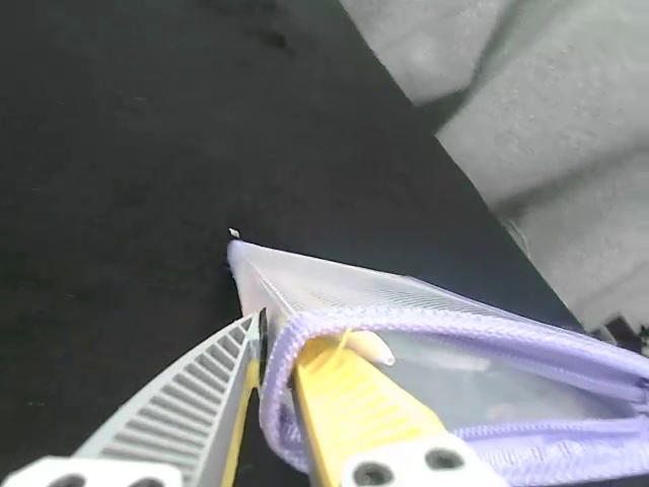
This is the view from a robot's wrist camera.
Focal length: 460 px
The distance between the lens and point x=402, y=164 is 41.5 cm.
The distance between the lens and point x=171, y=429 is 8.5 cm.
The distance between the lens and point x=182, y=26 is 36.1 cm.
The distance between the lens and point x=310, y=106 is 39.2 cm.
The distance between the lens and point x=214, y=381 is 10.2 cm.
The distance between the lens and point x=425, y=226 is 39.5 cm.
